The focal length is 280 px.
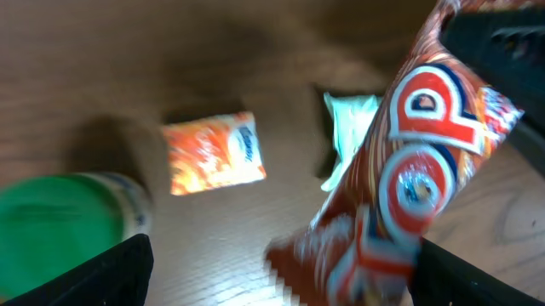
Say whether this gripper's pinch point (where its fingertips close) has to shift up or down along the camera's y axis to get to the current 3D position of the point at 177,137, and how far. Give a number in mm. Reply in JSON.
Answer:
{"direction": "up", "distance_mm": 45}

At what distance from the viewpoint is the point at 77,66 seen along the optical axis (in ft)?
0.721

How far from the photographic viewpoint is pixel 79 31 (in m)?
0.221

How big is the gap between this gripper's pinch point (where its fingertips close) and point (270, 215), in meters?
0.150

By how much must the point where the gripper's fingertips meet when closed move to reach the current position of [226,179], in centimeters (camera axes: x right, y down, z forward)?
(-3.6, -1.3, 11.6)

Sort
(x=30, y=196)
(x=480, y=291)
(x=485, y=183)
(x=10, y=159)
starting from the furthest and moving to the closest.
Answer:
(x=485, y=183) → (x=10, y=159) → (x=30, y=196) → (x=480, y=291)

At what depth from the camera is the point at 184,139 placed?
0.203 meters

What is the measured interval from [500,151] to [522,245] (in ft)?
0.336

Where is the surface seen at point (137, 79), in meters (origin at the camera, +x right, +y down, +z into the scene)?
(-0.114, -0.061, 0.228)

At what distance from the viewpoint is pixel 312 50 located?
0.256m

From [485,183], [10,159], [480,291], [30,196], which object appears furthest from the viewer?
[485,183]

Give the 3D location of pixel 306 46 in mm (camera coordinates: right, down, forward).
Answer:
(30, -99, 255)

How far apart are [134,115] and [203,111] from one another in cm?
5.6

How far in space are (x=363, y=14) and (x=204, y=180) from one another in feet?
0.709

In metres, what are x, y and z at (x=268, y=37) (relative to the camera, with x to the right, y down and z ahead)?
(-0.006, -0.104, 0.249)

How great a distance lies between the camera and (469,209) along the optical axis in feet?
0.921

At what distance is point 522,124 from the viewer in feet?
0.291

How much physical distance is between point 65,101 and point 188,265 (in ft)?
0.543

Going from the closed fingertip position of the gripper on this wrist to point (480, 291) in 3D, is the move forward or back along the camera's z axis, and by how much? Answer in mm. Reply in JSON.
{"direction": "back", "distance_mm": 36}

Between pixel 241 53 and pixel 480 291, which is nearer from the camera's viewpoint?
pixel 480 291

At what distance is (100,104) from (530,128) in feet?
0.860

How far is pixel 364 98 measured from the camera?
0.794 ft

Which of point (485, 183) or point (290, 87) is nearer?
point (290, 87)

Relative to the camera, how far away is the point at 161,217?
0.227 metres

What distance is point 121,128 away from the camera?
224 mm

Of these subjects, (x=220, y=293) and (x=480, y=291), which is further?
(x=220, y=293)

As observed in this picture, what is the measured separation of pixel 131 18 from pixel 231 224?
193mm
